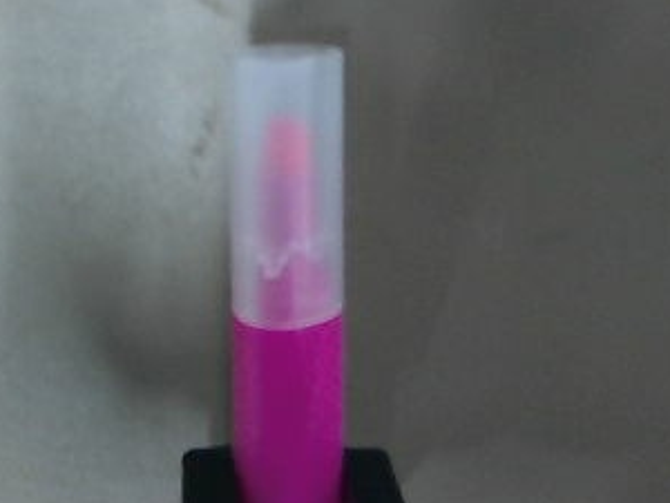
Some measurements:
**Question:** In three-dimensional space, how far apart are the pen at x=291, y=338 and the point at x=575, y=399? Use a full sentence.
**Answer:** The point at x=575, y=399 lies at a distance from the pen at x=291, y=338 of about 5.6 cm.

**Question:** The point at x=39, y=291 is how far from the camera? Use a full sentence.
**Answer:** Along the camera's viewing axis, the point at x=39, y=291 is 16.2 cm out.

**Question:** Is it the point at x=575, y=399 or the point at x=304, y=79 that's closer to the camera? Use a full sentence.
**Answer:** Of the point at x=575, y=399 and the point at x=304, y=79, the camera is closer to the point at x=304, y=79.

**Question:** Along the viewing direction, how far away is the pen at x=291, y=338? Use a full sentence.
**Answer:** The pen at x=291, y=338 lies at roughly 14.2 cm from the camera.

